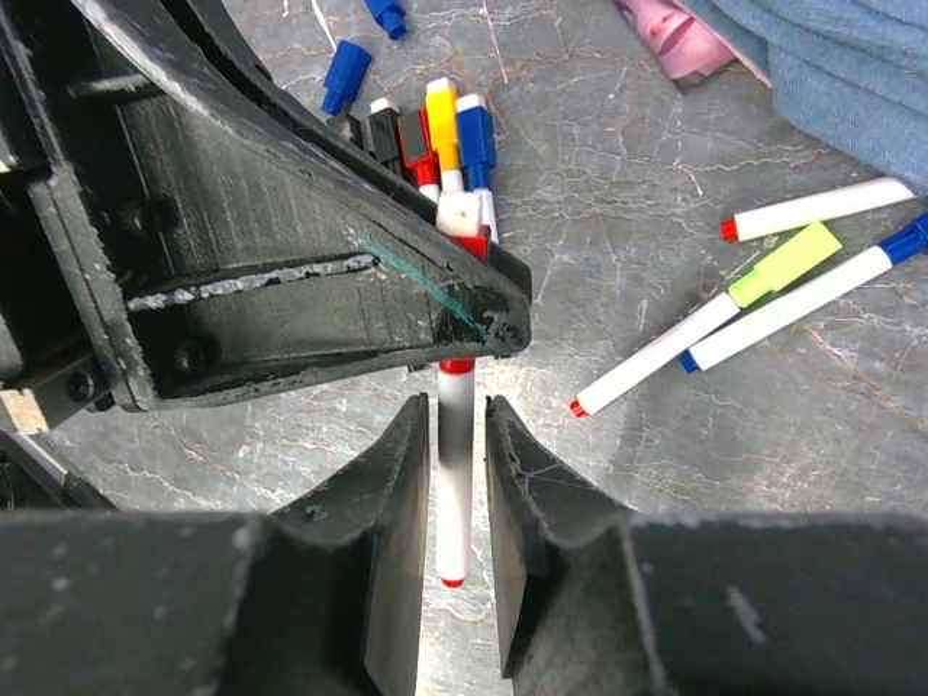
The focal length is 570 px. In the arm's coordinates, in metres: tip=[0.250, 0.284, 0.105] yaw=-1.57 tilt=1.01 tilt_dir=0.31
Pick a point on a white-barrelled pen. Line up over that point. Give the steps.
White-barrelled pen: pixel (456, 486)
Where the gripper would land: (555, 402)
Offset right in the image ≈ 0.001 m
Offset up in the image ≈ -0.019 m
Image right, in the arm's axes = (cos(yaw), sin(yaw)) = (cos(-1.57), sin(-1.57)) = (0.001, -1.000)
Image up, in the arm's axes = (-sin(yaw), cos(yaw)) = (1.000, 0.001)
Move = offset right · image right + offset up · image up = 0.001 · (0.001, -1.000) + (-0.019) · (1.000, 0.001) = (-0.019, -0.001) m
Goal = tip + move = (0.250, 0.284) + (-0.019, -0.001) = (0.231, 0.283) m
Distance to move = √((-0.019)² + (-0.001)²) = 0.019 m
Lined up already (within 0.02 m)? 0.019 < 0.02, so yes
